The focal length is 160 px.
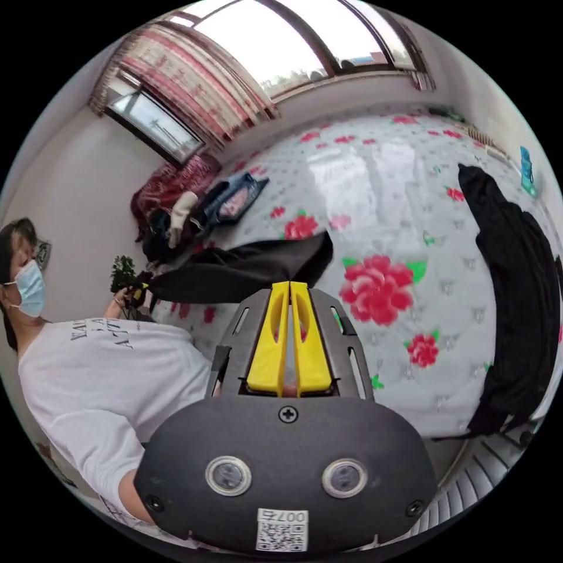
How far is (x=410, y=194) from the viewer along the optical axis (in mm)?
434

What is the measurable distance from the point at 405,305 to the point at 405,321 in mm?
42

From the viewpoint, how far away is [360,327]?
0.38 meters

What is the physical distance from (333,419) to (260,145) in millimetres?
2107

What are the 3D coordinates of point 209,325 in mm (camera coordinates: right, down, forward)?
(-319, 167, 666)

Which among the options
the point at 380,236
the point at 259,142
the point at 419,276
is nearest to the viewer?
the point at 419,276

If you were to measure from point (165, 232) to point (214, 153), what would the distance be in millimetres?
1399

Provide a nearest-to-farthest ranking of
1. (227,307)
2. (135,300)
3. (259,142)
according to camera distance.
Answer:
(227,307)
(135,300)
(259,142)

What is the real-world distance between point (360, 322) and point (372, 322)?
0.100 feet

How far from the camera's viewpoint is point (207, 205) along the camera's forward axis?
0.77 meters

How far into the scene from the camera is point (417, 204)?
0.41m

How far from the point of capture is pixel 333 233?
21.13 inches

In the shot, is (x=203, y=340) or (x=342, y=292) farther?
(x=203, y=340)

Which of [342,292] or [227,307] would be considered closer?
[342,292]

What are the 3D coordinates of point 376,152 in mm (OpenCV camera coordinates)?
(483, -690, 595)

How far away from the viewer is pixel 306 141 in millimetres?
977

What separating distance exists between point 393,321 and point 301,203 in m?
0.60

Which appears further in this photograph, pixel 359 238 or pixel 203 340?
pixel 203 340

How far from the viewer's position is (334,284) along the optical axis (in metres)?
0.47

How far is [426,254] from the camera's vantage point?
1.158ft

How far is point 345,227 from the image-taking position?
0.52m

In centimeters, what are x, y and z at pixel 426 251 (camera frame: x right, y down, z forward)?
(40.9, -10.0, 35.4)

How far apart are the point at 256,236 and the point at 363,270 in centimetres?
50.3
